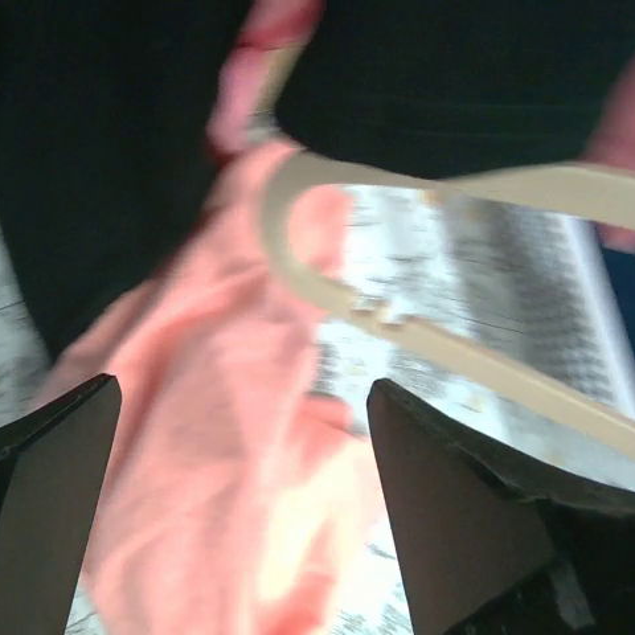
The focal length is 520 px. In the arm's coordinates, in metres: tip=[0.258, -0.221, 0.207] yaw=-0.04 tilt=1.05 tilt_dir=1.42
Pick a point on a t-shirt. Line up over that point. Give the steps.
T-shirt: pixel (208, 423)
Going straight down, the gripper lands at: (197, 399)
Gap right in the picture ≈ 0.006 m
Gap up in the picture ≈ -0.013 m
Picture right, in the arm's axes = (cos(yaw), sin(yaw)) = (cos(-0.04), sin(-0.04)) = (0.999, -0.040)
Picture up, in the arm's axes = (-sin(yaw), cos(yaw)) = (0.040, 0.999)
Move = gap right · picture right + gap up · picture up = 0.006 · (0.999, -0.040) + (-0.013) · (0.040, 0.999) = (0.005, -0.013) m
Goal = tip + move = (0.258, -0.221) + (0.005, -0.013) = (0.263, -0.234) m
Length of the move = √(0.005² + (-0.013)²) = 0.014 m
Already lined up (within 0.02 m)? 0.014 < 0.02, so yes
